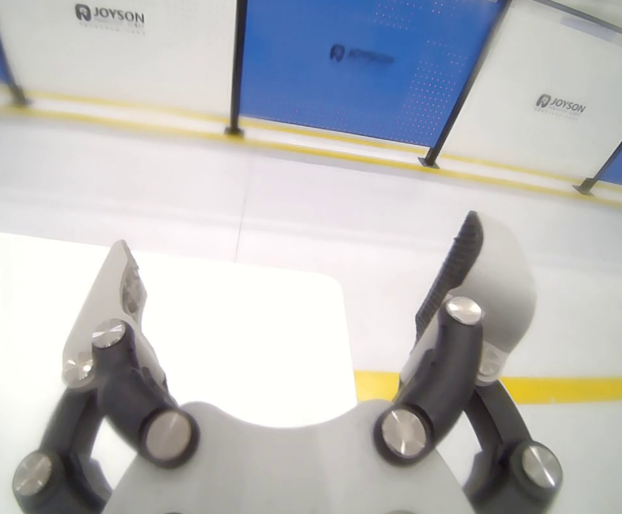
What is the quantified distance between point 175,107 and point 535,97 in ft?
8.08

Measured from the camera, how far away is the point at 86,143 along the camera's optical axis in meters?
1.63

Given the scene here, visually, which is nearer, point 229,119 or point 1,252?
point 1,252

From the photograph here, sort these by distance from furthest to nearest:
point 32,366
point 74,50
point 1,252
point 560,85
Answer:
point 560,85, point 74,50, point 1,252, point 32,366

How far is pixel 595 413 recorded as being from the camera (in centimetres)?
119.6

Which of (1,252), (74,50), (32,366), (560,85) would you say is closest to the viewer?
(32,366)

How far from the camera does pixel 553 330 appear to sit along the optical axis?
55.59 inches

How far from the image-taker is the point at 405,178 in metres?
2.05

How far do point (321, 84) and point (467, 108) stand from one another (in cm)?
103.8

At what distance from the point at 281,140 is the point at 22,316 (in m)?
1.87

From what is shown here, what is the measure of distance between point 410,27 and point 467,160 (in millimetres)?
1115

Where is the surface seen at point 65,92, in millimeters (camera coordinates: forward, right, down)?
(1823, -1625, -1078)

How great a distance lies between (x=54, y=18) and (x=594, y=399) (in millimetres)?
3229

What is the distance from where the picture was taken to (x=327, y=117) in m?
2.04

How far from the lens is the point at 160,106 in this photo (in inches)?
75.95

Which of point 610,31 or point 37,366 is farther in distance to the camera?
point 610,31

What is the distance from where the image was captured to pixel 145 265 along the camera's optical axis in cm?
44.7

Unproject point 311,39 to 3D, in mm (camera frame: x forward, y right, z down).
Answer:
(1683, 6, -1274)

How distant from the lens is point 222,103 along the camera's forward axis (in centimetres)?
193.4

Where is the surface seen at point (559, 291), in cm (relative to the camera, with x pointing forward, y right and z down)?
(159.3, 125.7, 17.4)

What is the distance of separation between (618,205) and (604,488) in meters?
2.34

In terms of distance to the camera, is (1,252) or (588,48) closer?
(1,252)

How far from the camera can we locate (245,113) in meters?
1.98
